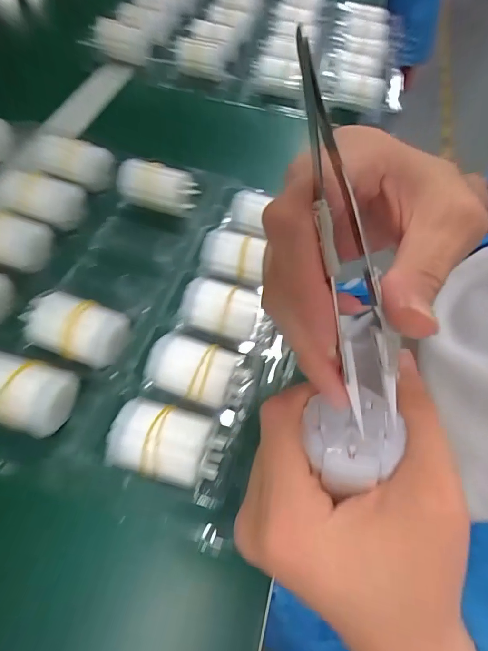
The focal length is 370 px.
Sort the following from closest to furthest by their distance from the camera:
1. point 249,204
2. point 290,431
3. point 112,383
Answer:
point 290,431
point 112,383
point 249,204

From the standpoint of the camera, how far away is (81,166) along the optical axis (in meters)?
0.335

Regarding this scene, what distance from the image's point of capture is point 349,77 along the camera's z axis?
450mm

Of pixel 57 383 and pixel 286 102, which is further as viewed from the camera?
pixel 286 102

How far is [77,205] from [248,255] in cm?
15.9

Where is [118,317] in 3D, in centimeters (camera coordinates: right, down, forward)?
(-9.0, -0.6, 26.2)

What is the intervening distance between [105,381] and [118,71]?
16.69 inches

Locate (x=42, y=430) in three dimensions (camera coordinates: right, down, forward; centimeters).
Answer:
(-12.4, 6.5, 22.7)

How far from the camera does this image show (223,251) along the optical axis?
29.3 cm

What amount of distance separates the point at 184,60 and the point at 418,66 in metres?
1.749

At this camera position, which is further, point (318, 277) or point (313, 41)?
point (313, 41)

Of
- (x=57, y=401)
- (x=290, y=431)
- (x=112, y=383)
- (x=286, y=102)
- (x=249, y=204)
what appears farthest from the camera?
(x=286, y=102)

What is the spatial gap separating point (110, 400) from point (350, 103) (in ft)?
1.450

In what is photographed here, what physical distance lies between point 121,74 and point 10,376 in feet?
1.416

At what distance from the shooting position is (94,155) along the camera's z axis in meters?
0.339

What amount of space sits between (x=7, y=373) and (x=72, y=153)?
21.7 cm

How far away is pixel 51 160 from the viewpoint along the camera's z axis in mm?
329

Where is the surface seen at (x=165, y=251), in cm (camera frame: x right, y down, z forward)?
(-7.1, -6.7, 33.3)

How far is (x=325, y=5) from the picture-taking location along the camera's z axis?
553 millimetres

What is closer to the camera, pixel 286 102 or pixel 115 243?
pixel 115 243

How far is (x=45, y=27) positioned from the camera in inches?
61.02

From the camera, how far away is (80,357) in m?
0.251

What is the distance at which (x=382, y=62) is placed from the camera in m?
0.474
